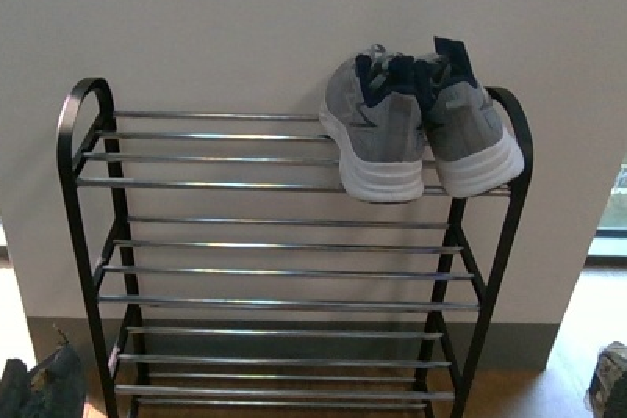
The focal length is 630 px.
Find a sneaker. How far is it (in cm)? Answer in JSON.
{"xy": [368, 113], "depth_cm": 55.7}
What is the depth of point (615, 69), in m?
0.706
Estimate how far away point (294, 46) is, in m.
0.683
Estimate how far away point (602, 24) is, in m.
0.677
